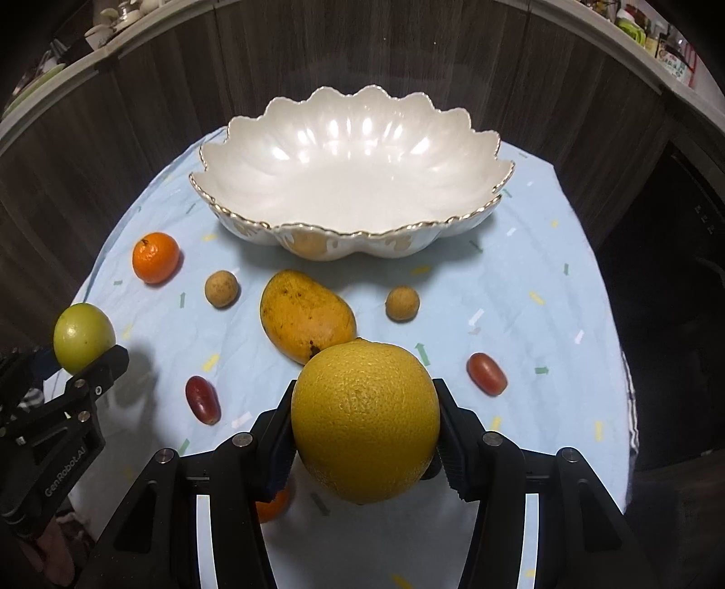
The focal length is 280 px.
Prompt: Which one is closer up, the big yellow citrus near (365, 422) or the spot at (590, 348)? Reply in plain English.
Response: It looks like the big yellow citrus near (365, 422) is nearer.

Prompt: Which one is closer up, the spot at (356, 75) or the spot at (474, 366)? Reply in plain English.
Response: It looks like the spot at (474, 366) is nearer.

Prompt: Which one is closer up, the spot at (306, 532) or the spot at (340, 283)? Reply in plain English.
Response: It looks like the spot at (306, 532) is nearer.

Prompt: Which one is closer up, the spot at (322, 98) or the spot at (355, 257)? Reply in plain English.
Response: It looks like the spot at (355, 257) is nearer.

